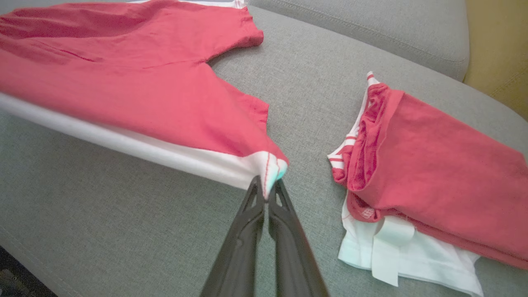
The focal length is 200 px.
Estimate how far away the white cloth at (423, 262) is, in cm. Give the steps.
Actual size ≈ 11.9 cm
Endpoints: (346, 231), (481, 285)
Apparent size = √((481 - 346)² + (285 - 231)²) = 145 px
Distance from the camera = focal length · actual size / apparent size = 200 · 11.9 / 145 = 16.4 cm
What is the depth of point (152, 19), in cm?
28.5
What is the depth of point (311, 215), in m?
0.184
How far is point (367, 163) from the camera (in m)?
0.170
